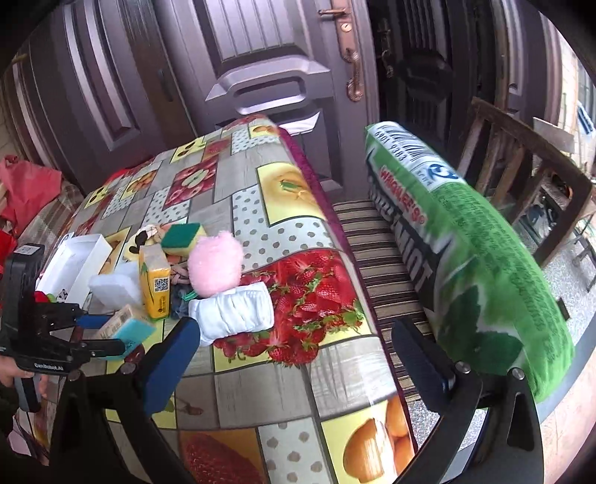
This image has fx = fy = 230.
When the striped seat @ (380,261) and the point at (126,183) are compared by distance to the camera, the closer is the striped seat @ (380,261).
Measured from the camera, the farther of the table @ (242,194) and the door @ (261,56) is the door.
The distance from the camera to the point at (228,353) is 19.4 centimeters.
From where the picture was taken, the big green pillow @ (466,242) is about 24.1 centimeters away.
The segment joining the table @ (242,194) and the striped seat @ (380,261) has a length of 29.0 centimeters.
